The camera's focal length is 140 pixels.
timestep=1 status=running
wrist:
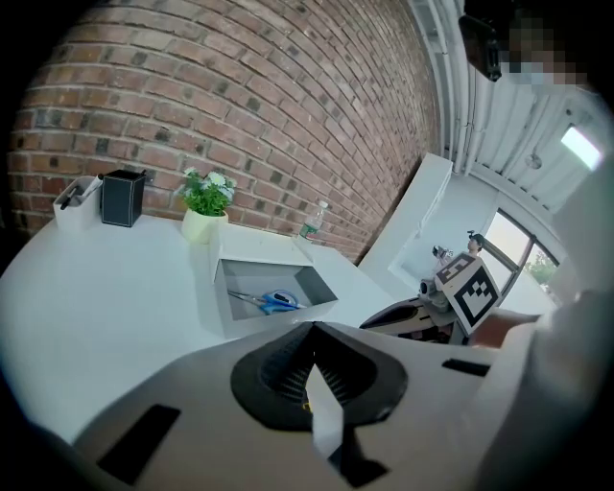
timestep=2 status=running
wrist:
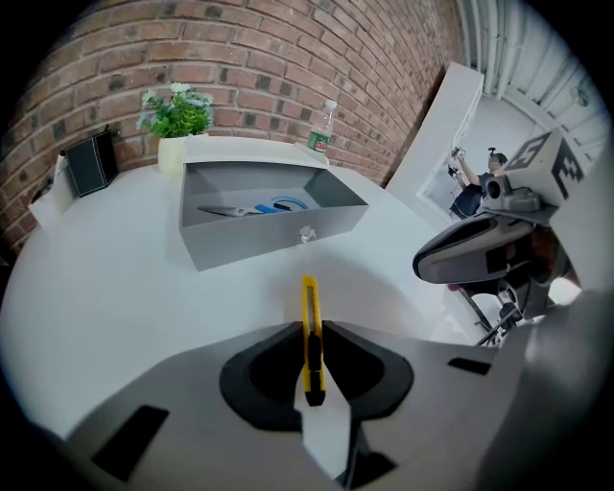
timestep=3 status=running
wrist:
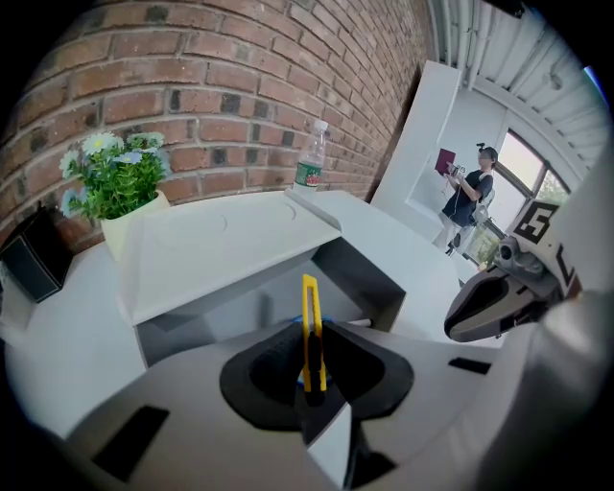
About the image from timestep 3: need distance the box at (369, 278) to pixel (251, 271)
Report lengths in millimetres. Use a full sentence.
The vector from the box at (369, 278) to pixel (251, 271) has a length of 153 mm.
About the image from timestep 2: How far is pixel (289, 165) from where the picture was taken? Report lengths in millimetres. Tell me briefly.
Pixel (289, 165) lies at roughly 229 mm from the camera.
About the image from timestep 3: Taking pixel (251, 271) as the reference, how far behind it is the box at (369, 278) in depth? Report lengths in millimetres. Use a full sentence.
Along the viewing axis, the box at (369, 278) lies beyond pixel (251, 271) by 73 mm.
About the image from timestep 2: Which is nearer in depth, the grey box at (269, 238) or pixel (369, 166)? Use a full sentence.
Between pixel (369, 166) and the grey box at (269, 238), the nearer to the camera turns out to be the grey box at (269, 238).
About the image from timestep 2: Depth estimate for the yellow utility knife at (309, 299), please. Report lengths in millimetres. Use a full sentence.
Along the camera's viewing axis, the yellow utility knife at (309, 299) is 127 mm out.
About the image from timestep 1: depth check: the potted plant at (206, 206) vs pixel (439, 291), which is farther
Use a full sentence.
From the camera's viewpoint, the farther of the potted plant at (206, 206) and pixel (439, 291) is the potted plant at (206, 206).
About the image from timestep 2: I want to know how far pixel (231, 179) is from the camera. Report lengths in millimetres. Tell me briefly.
Pixel (231, 179) is at a depth of 194 mm.
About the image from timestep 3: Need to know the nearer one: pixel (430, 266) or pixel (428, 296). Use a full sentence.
From the camera's viewpoint, the closer of pixel (430, 266) and pixel (428, 296) is pixel (428, 296).
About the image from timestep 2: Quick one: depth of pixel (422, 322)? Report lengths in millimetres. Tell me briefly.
The camera's distance to pixel (422, 322) comes out to 159 mm.
